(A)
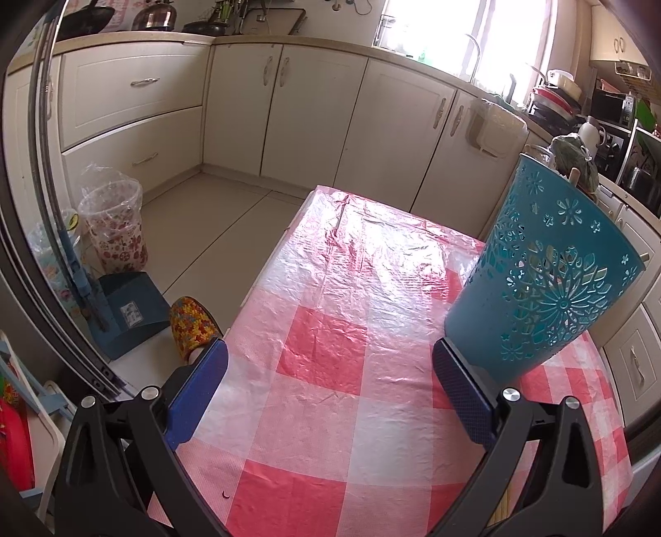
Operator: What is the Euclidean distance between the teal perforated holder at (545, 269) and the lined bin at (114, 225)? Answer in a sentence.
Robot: Going straight from the teal perforated holder at (545, 269) to the lined bin at (114, 225) covers 0.812 m.
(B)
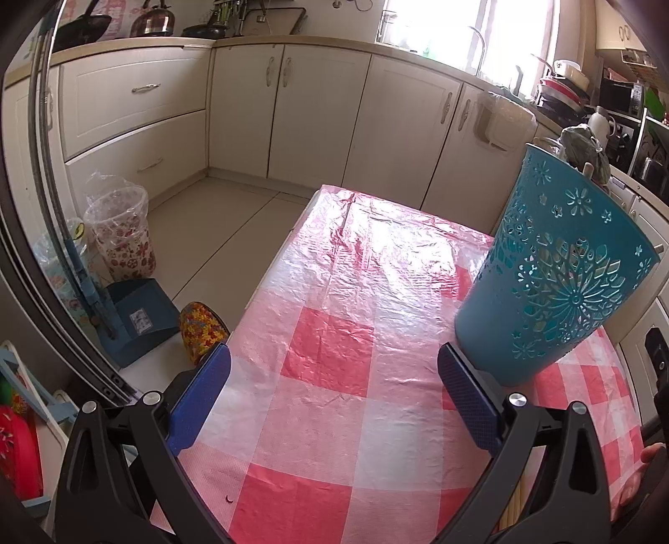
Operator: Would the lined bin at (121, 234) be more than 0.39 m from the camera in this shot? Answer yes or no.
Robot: Yes
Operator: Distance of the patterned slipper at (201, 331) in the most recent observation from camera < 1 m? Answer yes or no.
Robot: Yes
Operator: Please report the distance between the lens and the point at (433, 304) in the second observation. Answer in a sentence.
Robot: From the look of it, the point at (433, 304) in the second observation is 0.216 m from the camera.
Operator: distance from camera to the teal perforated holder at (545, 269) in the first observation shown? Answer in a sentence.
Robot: The scene depth at the teal perforated holder at (545, 269) in the first observation shown is 0.108 m.
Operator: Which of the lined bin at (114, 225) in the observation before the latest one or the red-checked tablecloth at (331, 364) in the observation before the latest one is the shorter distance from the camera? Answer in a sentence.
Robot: In the comparison between the lined bin at (114, 225) in the observation before the latest one and the red-checked tablecloth at (331, 364) in the observation before the latest one, the closer to the camera is the red-checked tablecloth.
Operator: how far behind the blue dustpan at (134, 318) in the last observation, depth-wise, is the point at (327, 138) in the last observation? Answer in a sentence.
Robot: The distance from the camera to the point at (327, 138) in the last observation exceeds that to the blue dustpan at (134, 318) in the last observation by 0.437 m.
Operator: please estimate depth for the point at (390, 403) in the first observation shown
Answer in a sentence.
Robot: The z-distance from the camera to the point at (390, 403) in the first observation shown is 0.143 m.
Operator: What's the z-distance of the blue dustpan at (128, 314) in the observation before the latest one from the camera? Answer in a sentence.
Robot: Seen from the camera, the blue dustpan at (128, 314) in the observation before the latest one lies at a depth of 0.533 m.
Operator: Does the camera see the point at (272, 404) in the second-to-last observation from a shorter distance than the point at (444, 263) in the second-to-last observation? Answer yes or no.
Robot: Yes
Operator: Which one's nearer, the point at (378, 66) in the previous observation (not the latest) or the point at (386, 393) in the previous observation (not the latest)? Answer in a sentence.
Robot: Of the point at (378, 66) in the previous observation (not the latest) and the point at (386, 393) in the previous observation (not the latest), the one in front from the camera's view is the point at (386, 393) in the previous observation (not the latest).
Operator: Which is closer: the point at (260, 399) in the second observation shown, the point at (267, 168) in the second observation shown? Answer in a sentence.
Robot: Between the point at (267, 168) in the second observation shown and the point at (260, 399) in the second observation shown, the nearer to the camera turns out to be the point at (260, 399) in the second observation shown.
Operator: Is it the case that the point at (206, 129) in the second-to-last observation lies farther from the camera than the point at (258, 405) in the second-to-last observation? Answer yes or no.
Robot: Yes
